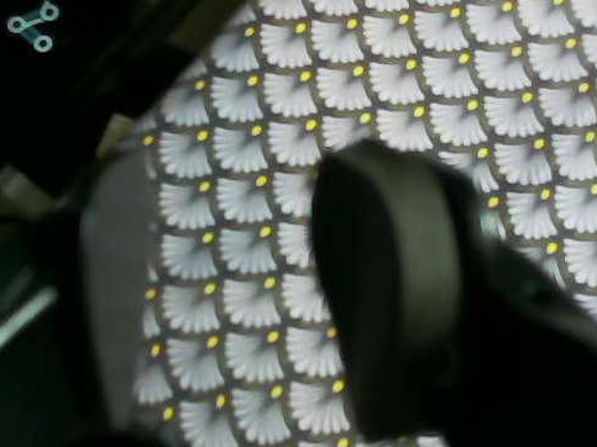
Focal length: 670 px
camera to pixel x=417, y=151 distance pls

35.1 centimetres

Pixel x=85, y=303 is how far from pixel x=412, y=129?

28.6 centimetres

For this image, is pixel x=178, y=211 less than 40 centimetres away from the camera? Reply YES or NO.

YES

